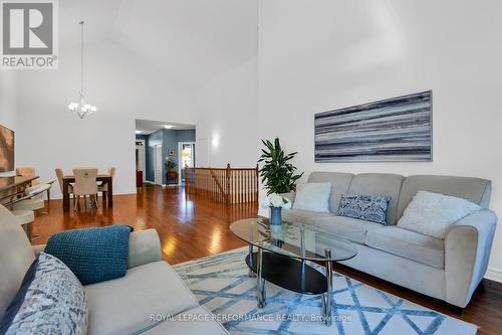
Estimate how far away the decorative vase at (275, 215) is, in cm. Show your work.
Edges: (276, 206), (275, 225)
Physical span ≈ 17.7 cm
Apparent span = √((276 − 275)² + (225 − 206)²) = 19 px
Focal length ≈ 240 px
Depth = focal length × physical span ÷ apparent span = 240 × 17.7 ÷ 19 = 223.6 cm
